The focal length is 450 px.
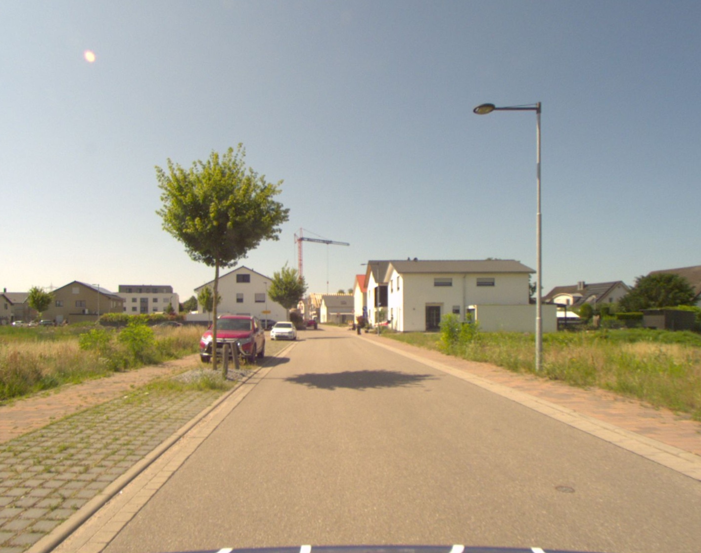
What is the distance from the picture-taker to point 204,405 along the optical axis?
8099mm

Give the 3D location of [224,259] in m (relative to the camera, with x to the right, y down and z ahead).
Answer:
(-3.23, -0.43, 11.22)

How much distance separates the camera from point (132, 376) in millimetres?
11516

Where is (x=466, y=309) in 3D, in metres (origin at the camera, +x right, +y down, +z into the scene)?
(10.61, 3.21, 43.50)

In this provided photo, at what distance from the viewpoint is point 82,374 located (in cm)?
1038

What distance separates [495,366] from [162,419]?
9.59 m

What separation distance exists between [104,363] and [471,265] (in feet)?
130

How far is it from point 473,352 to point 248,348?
7.37m

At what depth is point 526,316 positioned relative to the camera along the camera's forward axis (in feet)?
134

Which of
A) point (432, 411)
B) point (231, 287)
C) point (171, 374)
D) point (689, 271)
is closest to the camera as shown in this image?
point (432, 411)

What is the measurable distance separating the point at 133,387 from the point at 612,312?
59.9 m

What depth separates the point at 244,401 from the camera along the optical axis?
880cm

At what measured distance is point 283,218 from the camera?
1191cm

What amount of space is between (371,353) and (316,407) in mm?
12592

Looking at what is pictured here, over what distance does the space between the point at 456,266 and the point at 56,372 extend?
130 feet

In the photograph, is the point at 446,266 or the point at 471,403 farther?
the point at 446,266

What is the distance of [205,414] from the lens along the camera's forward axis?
7.33 m

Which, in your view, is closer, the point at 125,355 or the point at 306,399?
the point at 306,399

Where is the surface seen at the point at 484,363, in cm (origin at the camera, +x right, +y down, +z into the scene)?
(407, 274, 1423)

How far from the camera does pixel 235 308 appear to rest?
63217 mm

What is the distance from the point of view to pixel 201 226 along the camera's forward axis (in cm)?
1083

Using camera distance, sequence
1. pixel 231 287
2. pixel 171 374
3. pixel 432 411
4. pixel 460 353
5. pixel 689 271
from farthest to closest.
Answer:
pixel 689 271, pixel 231 287, pixel 460 353, pixel 171 374, pixel 432 411

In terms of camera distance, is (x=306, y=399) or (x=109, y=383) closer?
(x=306, y=399)
